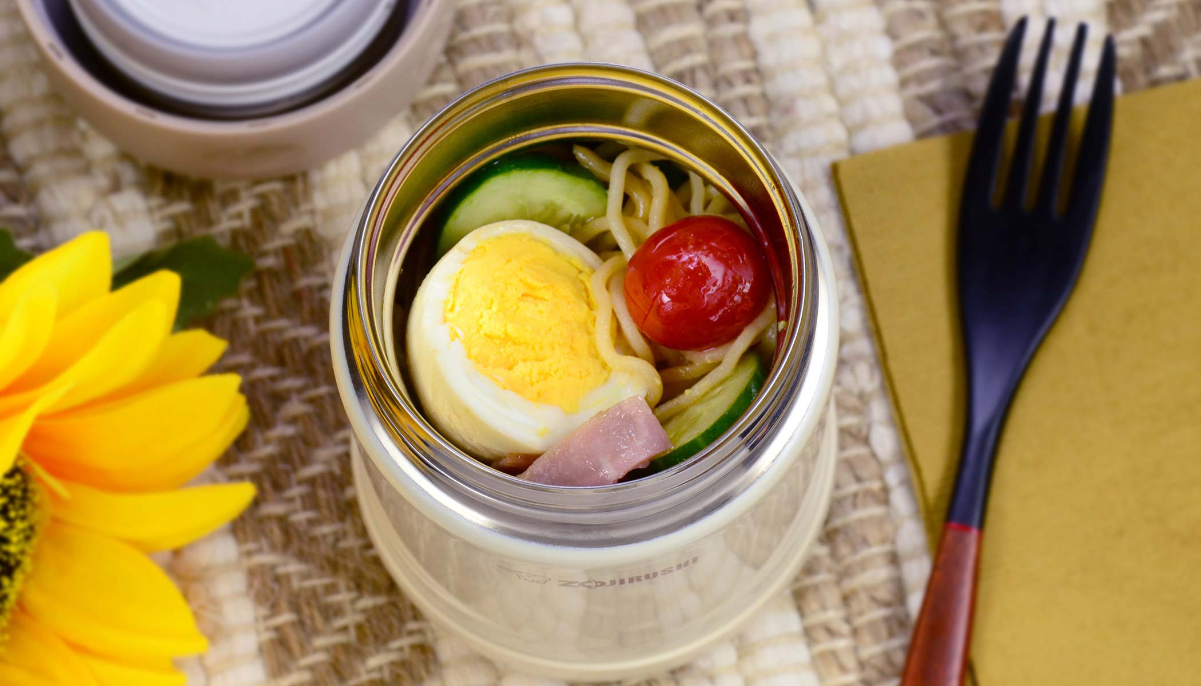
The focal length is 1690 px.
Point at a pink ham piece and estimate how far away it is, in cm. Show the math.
Position in the image: (603, 447)
Edge pixels: (526, 479), (658, 423)
Apparent span = √((658 − 526)² + (479 − 423)²) = 143 px
Physical span ≈ 2.6 cm
Depth = focal length × physical span ÷ apparent span = 1690 × 2.6 ÷ 143 = 30.7 cm
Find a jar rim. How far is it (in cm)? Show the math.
Position in the image: (527, 497)
Edge pixels: (333, 316), (812, 345)
Apparent span = √((812 − 333)² + (345 − 316)²) = 480 px
Physical span ≈ 8.4 cm
Depth = focal length × physical span ÷ apparent span = 1690 × 8.4 ÷ 480 = 29.6 cm
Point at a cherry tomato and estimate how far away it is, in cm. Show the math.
Position in the image: (697, 282)
Edge pixels: (629, 312), (762, 255)
Apparent span = √((762 − 629)² + (312 − 255)²) = 145 px
Physical span ≈ 2.7 cm
Depth = focal length × physical span ÷ apparent span = 1690 × 2.7 ÷ 145 = 31.5 cm
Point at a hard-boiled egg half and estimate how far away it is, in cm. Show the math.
Position in the image: (510, 340)
Edge pixels: (503, 222), (518, 451)
Apparent span = √((518 − 503)² + (451 − 222)²) = 229 px
Physical span ≈ 4.3 cm
Depth = focal length × physical span ÷ apparent span = 1690 × 4.3 ÷ 229 = 31.7 cm
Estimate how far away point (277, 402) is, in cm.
38.9
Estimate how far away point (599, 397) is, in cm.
31.6
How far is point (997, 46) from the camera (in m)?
0.411
